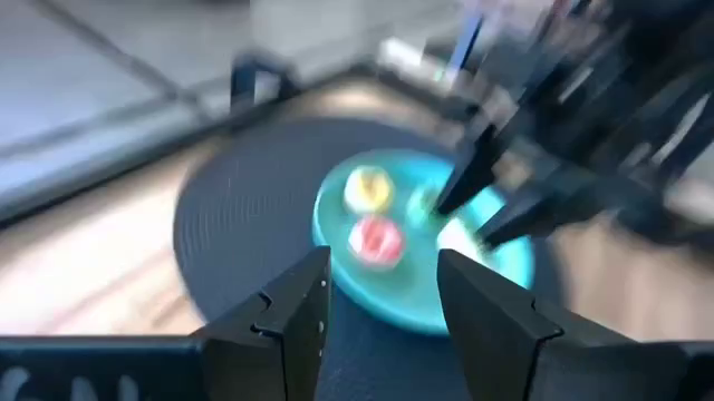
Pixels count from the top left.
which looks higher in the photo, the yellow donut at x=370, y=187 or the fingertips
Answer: In the photo, the yellow donut at x=370, y=187 appears higher than the fingertips.
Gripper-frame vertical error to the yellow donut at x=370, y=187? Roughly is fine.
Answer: It's 0.06 m down.
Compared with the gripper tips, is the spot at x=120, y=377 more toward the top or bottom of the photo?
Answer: The spot at x=120, y=377 is closer to the bottom edge than the gripper tips.
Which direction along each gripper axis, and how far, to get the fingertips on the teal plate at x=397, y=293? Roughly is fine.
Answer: Move the gripper 0.02 m right, 0.12 m down and 0.17 m forward.
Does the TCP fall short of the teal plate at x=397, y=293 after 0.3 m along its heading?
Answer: No
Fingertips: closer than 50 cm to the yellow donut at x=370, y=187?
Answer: Yes
